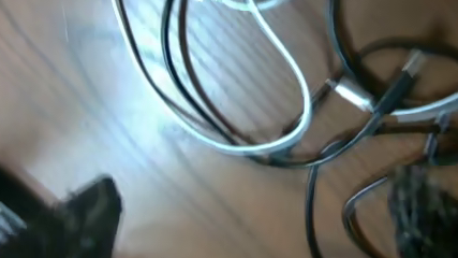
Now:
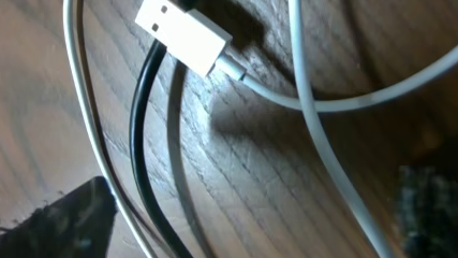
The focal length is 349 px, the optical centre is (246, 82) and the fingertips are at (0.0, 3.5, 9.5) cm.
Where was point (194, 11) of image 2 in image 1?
out of view
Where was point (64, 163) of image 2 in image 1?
[113, 78]
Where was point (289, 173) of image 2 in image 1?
[248, 49]
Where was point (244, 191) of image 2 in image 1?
[226, 64]
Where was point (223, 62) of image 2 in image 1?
out of view
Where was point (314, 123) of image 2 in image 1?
[257, 15]
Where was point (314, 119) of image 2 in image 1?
[257, 13]
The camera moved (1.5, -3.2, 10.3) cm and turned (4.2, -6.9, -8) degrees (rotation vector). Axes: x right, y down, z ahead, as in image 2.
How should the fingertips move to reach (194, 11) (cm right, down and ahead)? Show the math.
Same point in image 1: out of view, so can't triangulate
Estimated depth ≈ 9.4 cm
Right of the camera = (x - centre x) * depth / focal length = (194 - 246) * 9.4 / 349 = -1.4 cm
Down from the camera = (y - centre y) * depth / focal length = (11 - 82) * 9.4 / 349 = -1.9 cm
Offset = (right, down, depth) - fingertips = (-1.4, -1.9, 9.4) - (0.0, 3.5, 9.5) = (-1.4, -5.4, -0.1) cm
Between the fingers? no
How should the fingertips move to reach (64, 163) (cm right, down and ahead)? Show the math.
Same point in image 1: (113, 78)
Lens distortion: small
Corrected for the turn = (113, 78) rotated by (-4.2, 6.9, 8) degrees = (159, 88)
Parallax in x = 159 - 64 = 95 px
Pixels from centre = 159 - 246 = -87 px
Depth = (focal length * move right - pixels from centre * move ahead) / parallax = (349 * 1.5 - (-87) * 10.3) / 95 = (523.5 - (-896.1)) / 95 = 1419.6 / 95 = 14.9 cm
Right of the camera = (x - centre x) * depth / focal length = (64 - 246) * 14.9 / 349 = -7.8 cm
Down from the camera = (y - centre y) * depth / focal length = (163 - 82) * 14.9 / 349 = 3.5 cm
Offset = (right, down, depth) - fingertips = (-7.8, 3.5, 14.9) - (0.0, 3.5, 9.5) = (-7.8, 0.0, 5.4) cm
Between the fingers? no
